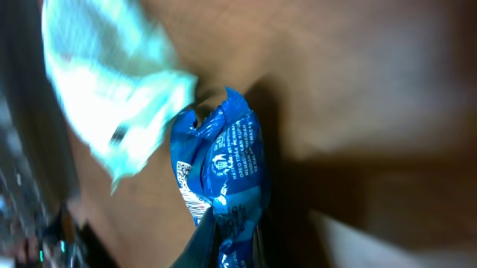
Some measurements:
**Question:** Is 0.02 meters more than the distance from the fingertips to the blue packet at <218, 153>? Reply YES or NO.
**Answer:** NO

